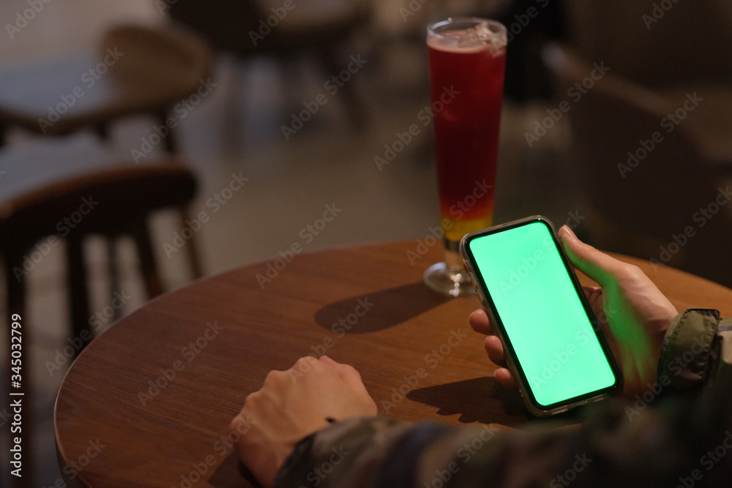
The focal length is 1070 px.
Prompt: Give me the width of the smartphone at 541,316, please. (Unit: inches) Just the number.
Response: 2.7

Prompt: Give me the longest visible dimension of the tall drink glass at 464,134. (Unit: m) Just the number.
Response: 0.225

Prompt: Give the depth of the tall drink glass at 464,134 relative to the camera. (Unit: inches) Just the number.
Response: 34.0

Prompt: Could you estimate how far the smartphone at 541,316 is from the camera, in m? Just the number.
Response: 0.770

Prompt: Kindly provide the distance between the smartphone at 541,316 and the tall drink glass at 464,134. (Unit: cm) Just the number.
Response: 17.5

